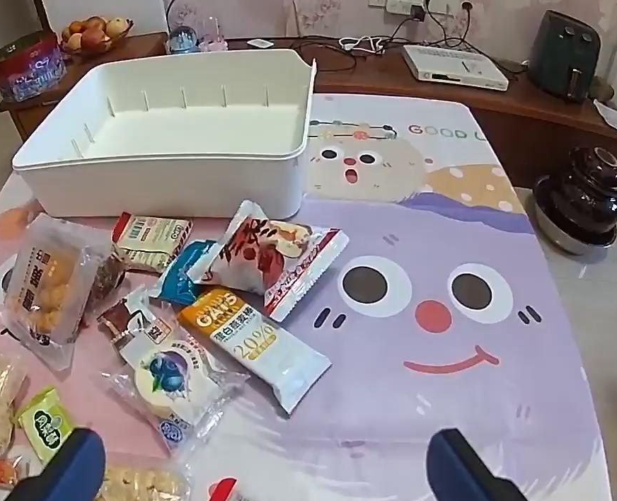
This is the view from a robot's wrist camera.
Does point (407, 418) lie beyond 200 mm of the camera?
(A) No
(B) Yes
B
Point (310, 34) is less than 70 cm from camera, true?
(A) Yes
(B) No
B
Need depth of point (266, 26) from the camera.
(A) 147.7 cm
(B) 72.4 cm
A
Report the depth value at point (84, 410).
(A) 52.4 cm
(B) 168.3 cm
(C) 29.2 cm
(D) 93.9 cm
C
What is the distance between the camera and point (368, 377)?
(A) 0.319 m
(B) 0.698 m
A
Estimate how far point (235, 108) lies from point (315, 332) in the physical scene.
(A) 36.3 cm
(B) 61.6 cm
A
